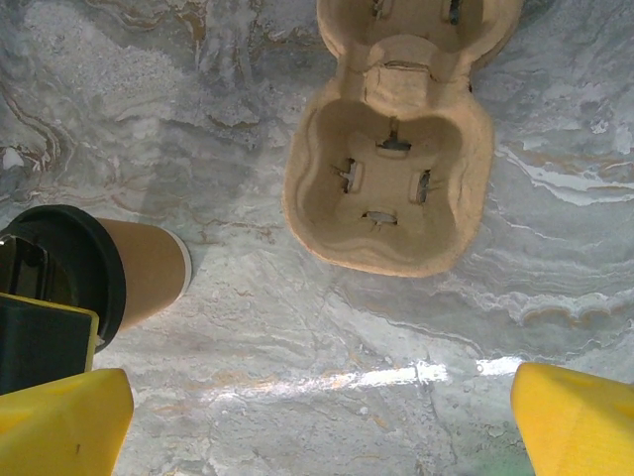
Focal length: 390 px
**Question:** Locate the takeout coffee relative to the gripper fingertips. Express the answer as x, y, z in cm on the camera axes x right, y down, z forward.
**Answer:** -10.4, -1.5, 14.1

**Question:** Quick one: the pulp carrier relative to the gripper fingertips, in cm, axes x right, y down, z forward?
**Answer:** 4.5, -6.6, 15.0

